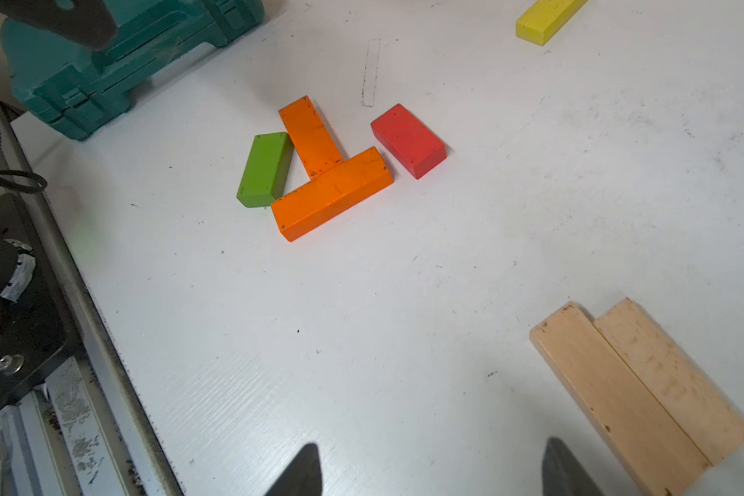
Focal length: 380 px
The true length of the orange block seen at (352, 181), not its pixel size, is 89 millimetres.
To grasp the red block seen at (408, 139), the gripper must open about 33 millimetres.
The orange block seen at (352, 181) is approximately 33 millimetres in width.
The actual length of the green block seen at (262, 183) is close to 65 millimetres.
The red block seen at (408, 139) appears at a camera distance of 288 millimetres.
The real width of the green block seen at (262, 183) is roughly 35 millimetres.
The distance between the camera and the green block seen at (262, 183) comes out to 294 millimetres.
